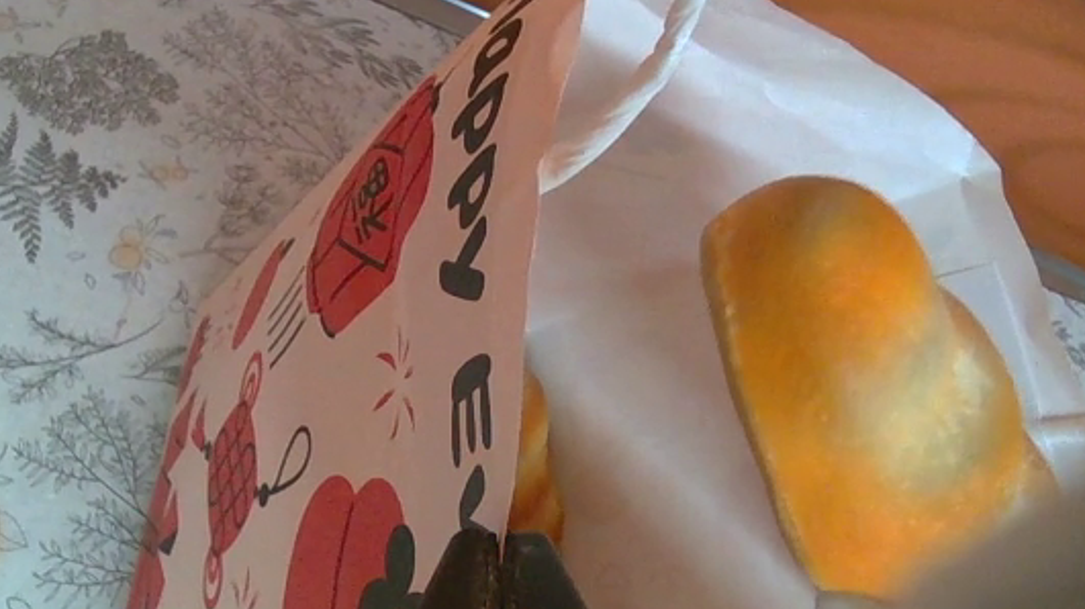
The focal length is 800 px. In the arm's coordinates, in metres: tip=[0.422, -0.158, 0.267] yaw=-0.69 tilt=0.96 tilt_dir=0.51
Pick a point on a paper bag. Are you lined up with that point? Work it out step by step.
Paper bag: at (344, 434)
Where the gripper would land, going straight down: (392, 585)
Gap right in the image ~ -0.003 m
Gap up in the image ~ 0.027 m
Image right, in the arm's axes = (cos(yaw), sin(yaw)) = (cos(-0.69), sin(-0.69)) = (0.771, -0.637)
Image up, in the arm's axes = (-sin(yaw), cos(yaw)) = (0.637, 0.771)
Move = gap right * image right + gap up * image up = -0.003 * (0.771, -0.637) + 0.027 * (0.637, 0.771) = (0.015, 0.023) m
Target = tip + move = (0.422, -0.158) + (0.015, 0.023) = (0.437, -0.135) m
Length of the move = sqrt(0.015**2 + 0.023**2) = 0.027 m
Lined up (within 0.02 m)? 0.027 >= 0.02, so no
